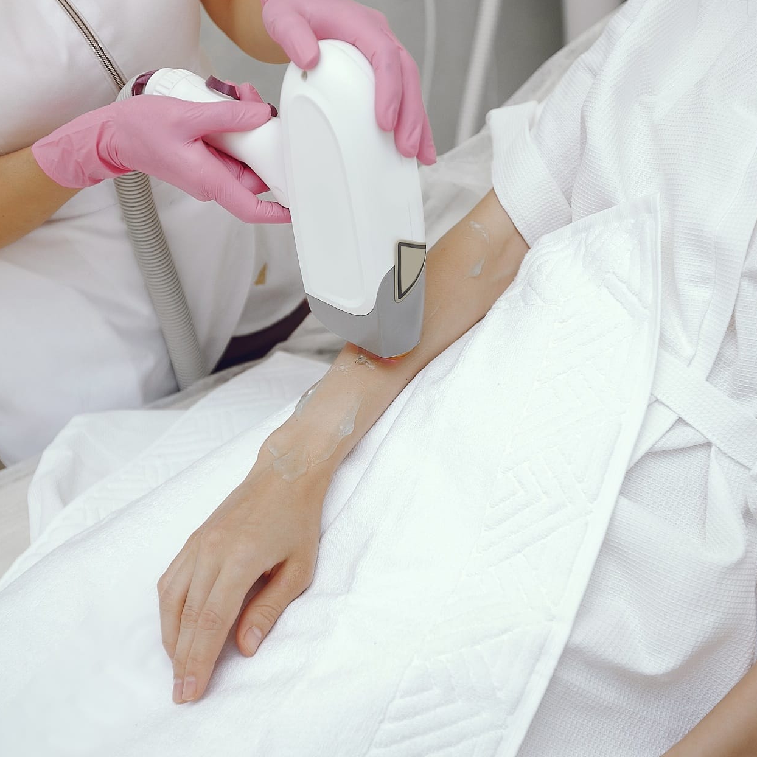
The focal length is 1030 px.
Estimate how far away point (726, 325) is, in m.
0.67
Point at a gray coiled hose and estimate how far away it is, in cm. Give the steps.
Position in the image: (159, 270)
Endpoints: (117, 95), (191, 384)
Span in the image = √((191 − 117)² + (384 − 95)²) = 298 px
Real span ≈ 25.8 cm
Depth = focal length × real span ÷ span in the image = 1030 × 25.8 ÷ 298 = 89.2 cm
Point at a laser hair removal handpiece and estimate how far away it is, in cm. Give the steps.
Position in the image: (334, 194)
Endpoints: (283, 80), (416, 344)
Span in the image = √((416 − 283)² + (344 − 80)²) = 296 px
Real span ≈ 16.9 cm
Depth = focal length × real span ÷ span in the image = 1030 × 16.9 ÷ 296 = 58.8 cm
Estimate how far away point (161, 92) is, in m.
0.67
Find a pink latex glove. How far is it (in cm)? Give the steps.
Position in the image: (162, 150)
Endpoints: (41, 138), (289, 213)
Span in the image = √((289 − 41)² + (213 − 138)²) = 259 px
Real span ≈ 17.1 cm
Depth = focal length × real span ÷ span in the image = 1030 × 17.1 ÷ 259 = 68.0 cm
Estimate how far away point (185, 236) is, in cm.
92.9
